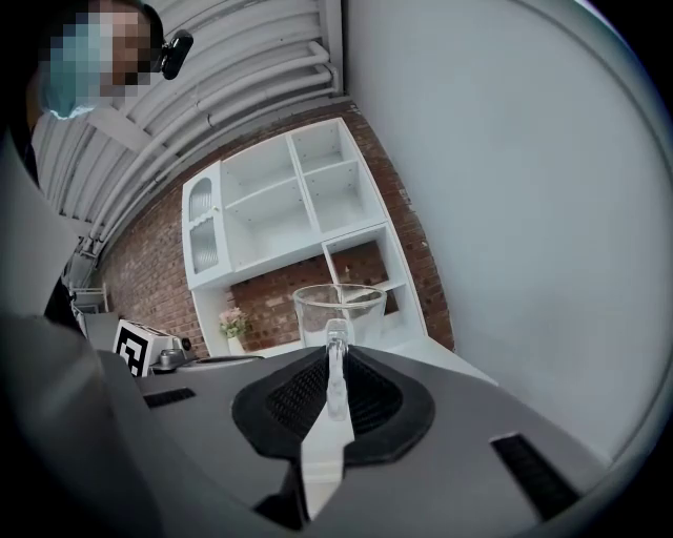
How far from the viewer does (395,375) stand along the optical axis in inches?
2.57

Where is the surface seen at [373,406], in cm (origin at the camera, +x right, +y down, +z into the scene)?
(1.9, 7.7, 7.0)

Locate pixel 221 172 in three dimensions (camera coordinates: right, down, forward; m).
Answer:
(-0.623, -0.504, 0.656)

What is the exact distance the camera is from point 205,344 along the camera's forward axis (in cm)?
91.1

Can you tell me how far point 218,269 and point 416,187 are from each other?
3.635 feet

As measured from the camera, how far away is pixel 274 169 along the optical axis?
2.894ft

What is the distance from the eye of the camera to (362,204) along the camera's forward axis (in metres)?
0.84

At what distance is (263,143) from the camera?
0.67 metres

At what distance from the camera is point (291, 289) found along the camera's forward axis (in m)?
0.92

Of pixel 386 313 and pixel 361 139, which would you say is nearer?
pixel 386 313

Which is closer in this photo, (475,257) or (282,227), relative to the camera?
(475,257)

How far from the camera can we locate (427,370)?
6.7cm

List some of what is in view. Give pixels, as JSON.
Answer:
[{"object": "cup", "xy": [339, 311]}]

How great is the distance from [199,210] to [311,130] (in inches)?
28.68

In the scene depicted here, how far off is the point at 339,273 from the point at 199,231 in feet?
2.58

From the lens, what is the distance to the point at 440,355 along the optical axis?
0.43 meters

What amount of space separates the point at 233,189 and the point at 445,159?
107.8 cm
